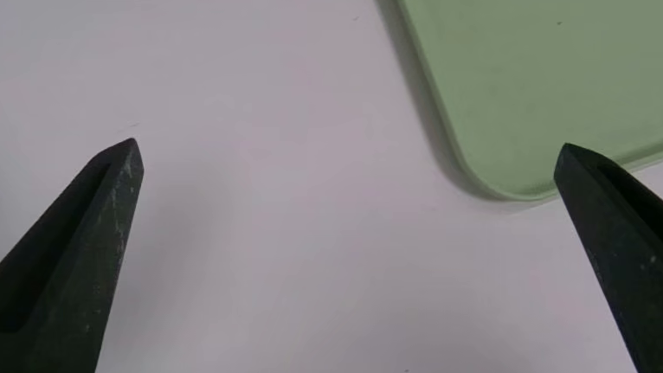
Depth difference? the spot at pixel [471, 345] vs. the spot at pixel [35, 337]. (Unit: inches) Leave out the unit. 7.7
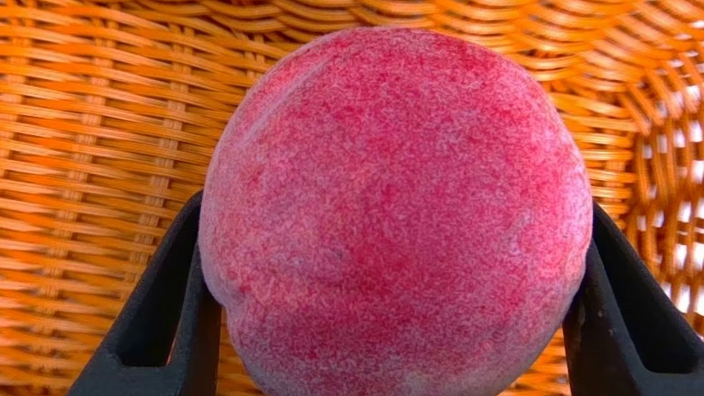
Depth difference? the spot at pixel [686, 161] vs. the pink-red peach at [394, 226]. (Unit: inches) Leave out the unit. 3.4
